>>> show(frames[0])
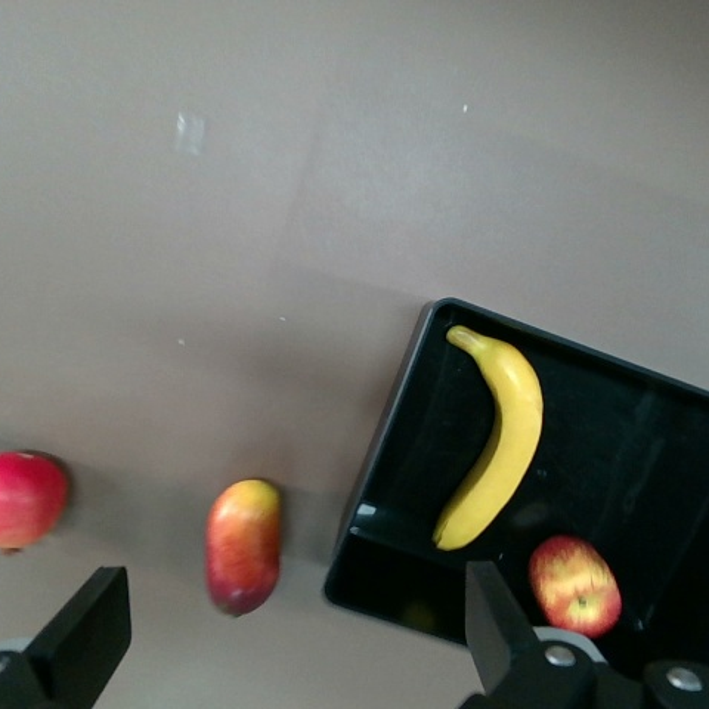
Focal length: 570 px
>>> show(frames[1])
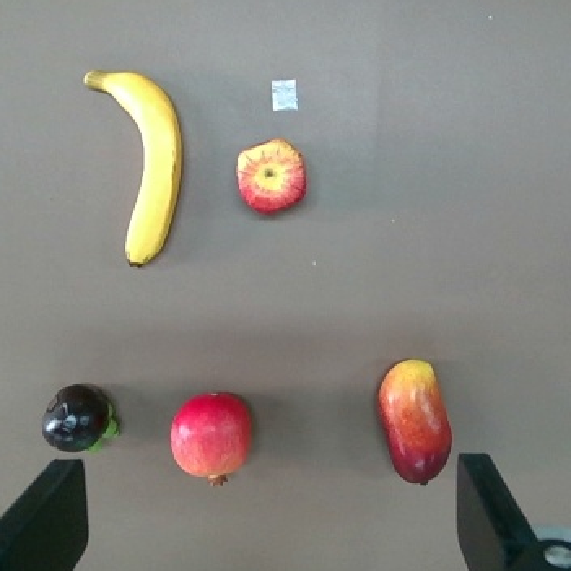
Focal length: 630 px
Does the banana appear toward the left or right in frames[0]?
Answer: right
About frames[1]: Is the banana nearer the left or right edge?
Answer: left
